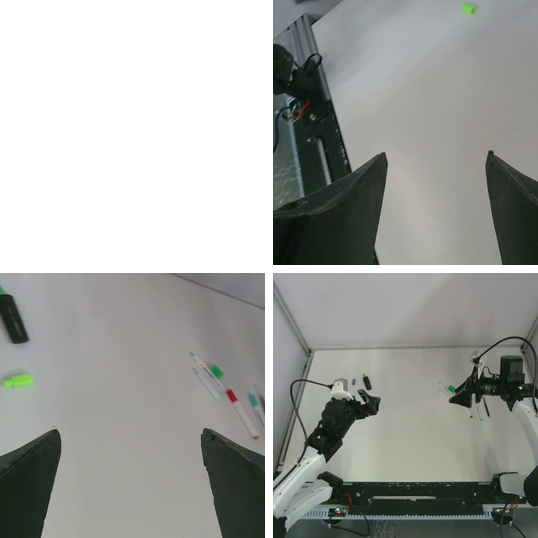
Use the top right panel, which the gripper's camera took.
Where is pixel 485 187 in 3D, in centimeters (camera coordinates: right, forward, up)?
(12.5, 35.9, -8.6)

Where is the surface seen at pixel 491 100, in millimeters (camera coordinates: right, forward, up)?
(149, 400, 57)

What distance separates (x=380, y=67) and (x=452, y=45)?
17.3 centimetres

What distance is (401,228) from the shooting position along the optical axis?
408mm

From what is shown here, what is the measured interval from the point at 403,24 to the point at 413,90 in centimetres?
18.5

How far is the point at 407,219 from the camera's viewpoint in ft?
1.338

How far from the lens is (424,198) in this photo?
404mm

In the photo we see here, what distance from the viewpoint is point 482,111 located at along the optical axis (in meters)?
0.401

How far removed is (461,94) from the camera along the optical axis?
0.432 m

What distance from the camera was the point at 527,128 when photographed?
35.4 centimetres

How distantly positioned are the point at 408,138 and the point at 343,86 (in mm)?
239

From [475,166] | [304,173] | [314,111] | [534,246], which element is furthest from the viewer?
[314,111]

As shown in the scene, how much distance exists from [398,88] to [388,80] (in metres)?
0.038

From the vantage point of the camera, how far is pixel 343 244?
8.4cm

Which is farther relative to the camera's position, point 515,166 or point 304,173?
point 304,173

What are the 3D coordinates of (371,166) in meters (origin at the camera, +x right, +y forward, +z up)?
(-0.016, 0.121, -0.017)

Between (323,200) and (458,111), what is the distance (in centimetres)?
36.8

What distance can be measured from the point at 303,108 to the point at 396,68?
253 mm

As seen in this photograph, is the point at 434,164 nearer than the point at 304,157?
Yes

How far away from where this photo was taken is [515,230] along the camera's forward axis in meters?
0.087

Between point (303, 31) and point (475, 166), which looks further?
point (303, 31)

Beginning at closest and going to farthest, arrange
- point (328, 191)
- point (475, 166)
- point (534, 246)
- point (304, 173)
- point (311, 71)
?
point (534, 246) → point (328, 191) → point (475, 166) → point (304, 173) → point (311, 71)

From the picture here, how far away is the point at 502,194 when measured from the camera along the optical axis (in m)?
0.106
